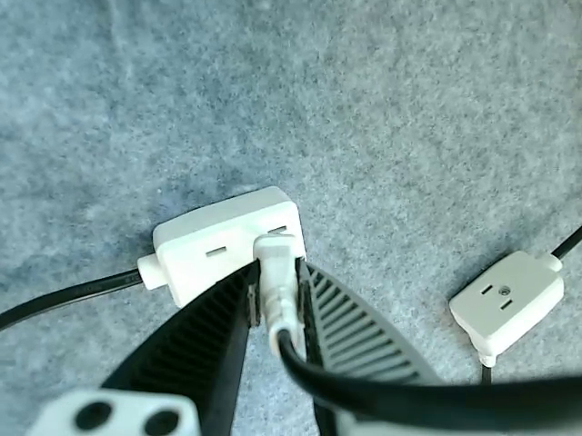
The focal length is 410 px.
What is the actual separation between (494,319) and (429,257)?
0.130 feet

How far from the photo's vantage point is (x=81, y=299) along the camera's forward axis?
0.466 feet

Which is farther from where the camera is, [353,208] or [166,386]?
[353,208]

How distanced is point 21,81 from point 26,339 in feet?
0.286

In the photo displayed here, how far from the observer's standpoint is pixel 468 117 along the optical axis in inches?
6.65

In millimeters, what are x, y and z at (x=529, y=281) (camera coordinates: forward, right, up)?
(191, 110, -29)

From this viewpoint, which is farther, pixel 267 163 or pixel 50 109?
pixel 267 163

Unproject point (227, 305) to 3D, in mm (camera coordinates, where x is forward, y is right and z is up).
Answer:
(106, -17, -23)

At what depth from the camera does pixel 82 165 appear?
12.9 cm

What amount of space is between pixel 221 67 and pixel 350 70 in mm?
45

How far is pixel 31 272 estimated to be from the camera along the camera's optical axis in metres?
0.136

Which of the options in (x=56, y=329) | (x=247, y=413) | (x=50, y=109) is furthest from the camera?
(x=247, y=413)

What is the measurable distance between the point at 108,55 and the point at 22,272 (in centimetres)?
7.5

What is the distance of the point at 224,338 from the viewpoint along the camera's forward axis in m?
0.096

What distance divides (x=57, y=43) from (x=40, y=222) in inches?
2.17

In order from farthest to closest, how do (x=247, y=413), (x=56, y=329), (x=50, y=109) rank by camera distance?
(x=247, y=413), (x=56, y=329), (x=50, y=109)

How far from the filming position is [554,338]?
9.72 inches

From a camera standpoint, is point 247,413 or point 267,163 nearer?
point 267,163

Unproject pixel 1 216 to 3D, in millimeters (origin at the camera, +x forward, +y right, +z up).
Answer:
(127, -90, 1)

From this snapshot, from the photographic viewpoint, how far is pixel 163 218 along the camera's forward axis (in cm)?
14.4

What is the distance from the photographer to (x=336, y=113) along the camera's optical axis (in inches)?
5.82

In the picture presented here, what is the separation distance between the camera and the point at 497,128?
0.176 meters
